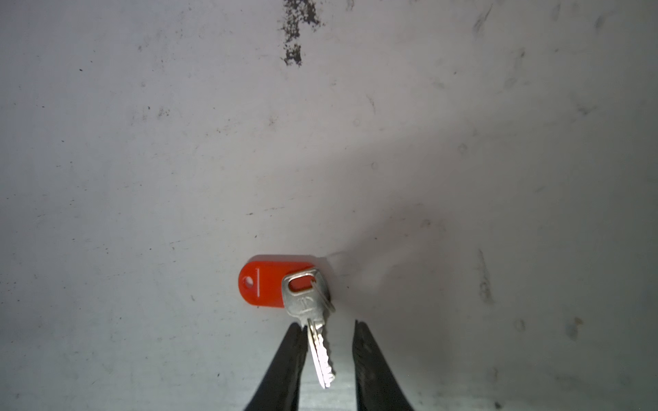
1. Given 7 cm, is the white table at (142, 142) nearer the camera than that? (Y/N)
N
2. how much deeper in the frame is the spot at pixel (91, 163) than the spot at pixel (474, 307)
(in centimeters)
7.3
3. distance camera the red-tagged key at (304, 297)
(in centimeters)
11.5
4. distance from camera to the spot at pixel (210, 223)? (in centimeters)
13.8
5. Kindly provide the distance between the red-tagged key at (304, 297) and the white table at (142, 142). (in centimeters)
15.0
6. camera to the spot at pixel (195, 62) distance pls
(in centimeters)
15.5
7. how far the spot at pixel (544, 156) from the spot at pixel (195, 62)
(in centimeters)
20.2
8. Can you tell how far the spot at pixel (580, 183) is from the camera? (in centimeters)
9.3
